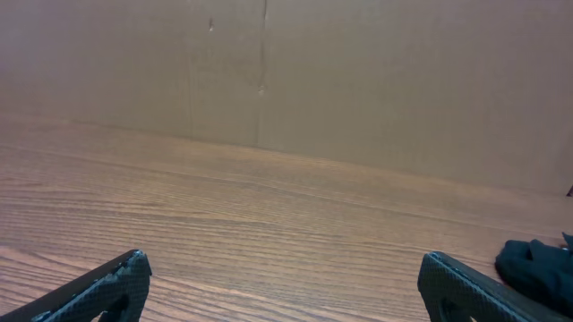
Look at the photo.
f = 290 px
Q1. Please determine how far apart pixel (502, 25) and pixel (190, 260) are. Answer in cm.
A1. 60.3 centimetres.

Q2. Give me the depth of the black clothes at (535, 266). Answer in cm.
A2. 36.1 centimetres.

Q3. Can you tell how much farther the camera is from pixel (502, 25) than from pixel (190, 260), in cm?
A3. 14.9 centimetres.

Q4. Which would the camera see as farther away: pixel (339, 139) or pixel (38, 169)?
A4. Pixel (339, 139).

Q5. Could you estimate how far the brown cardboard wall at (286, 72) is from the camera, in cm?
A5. 55.7 centimetres.

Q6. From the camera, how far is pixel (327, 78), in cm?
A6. 55.3 centimetres.

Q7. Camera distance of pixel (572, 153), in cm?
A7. 55.5 centimetres.

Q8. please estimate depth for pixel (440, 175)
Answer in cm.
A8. 61.0 centimetres.

